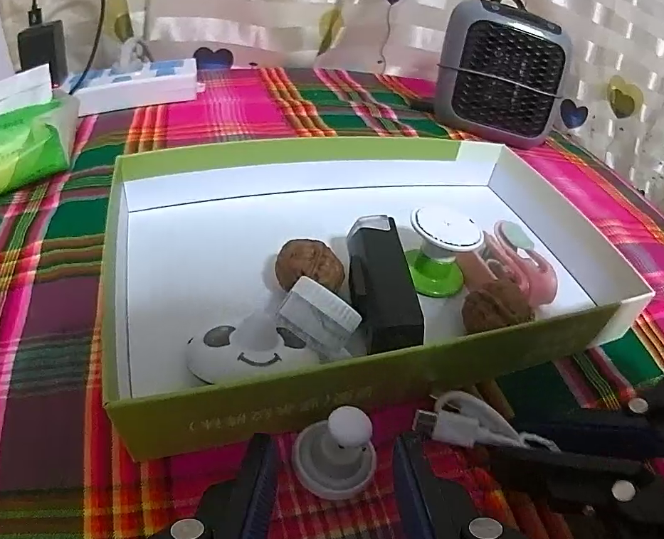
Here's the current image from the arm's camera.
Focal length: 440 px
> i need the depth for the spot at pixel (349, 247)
approximately 19.0 cm
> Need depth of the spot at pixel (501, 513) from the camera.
approximately 12.3 cm
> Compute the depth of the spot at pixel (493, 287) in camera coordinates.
approximately 17.2 cm
